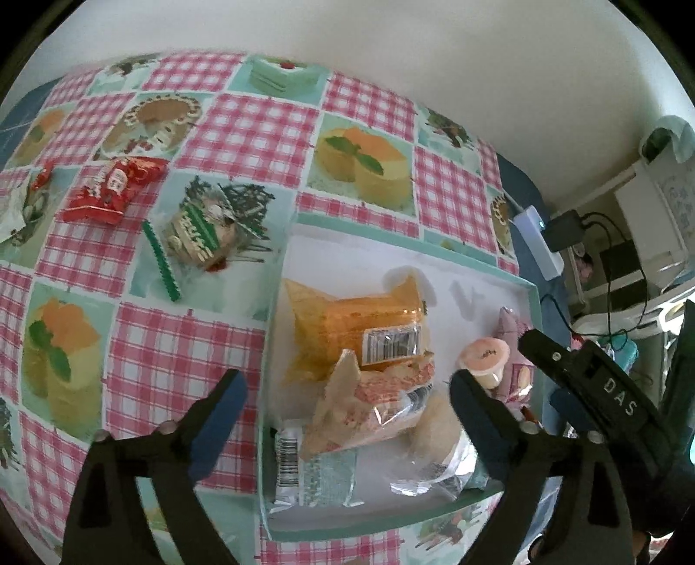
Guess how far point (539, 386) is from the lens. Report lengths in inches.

About 9.5 inches.

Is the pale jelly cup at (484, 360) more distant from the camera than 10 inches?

no

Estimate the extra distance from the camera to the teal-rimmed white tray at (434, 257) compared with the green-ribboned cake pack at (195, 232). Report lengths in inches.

2.8 inches more distance.

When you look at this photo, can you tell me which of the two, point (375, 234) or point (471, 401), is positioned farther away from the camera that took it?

Point (375, 234) is more distant.

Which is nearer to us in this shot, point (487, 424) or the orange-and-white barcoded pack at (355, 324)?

Point (487, 424) is closer.

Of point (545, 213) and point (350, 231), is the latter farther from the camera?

no

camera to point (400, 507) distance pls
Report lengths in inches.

It's 7.0 inches away.

